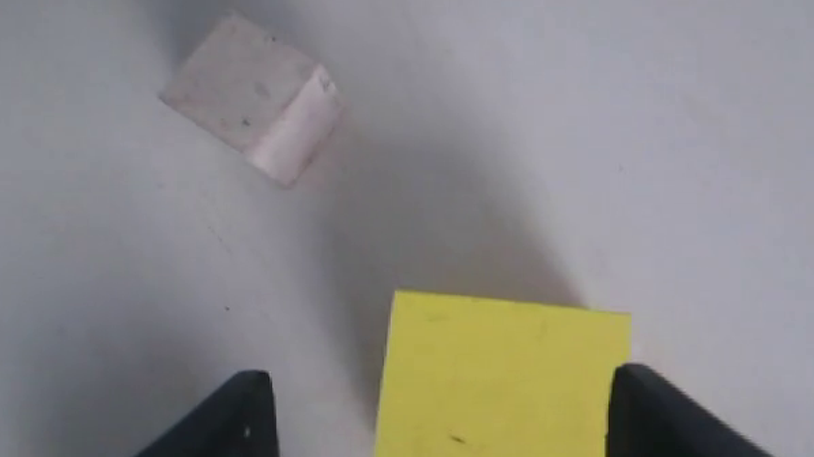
Right or left — which way should the gripper go to back away from the yellow cube at column 498, row 426?
Answer:
left
Should the robot move its gripper left or right to line up with the whitish cube at column 252, row 95?
Answer:
left
To widen the gap from the yellow cube at column 498, row 426, which vertical direction should the gripper move in the picture?
Answer:
up
Quick one: down or up in the image to get the gripper clear of the whitish cube at column 252, row 95?
Answer:
down
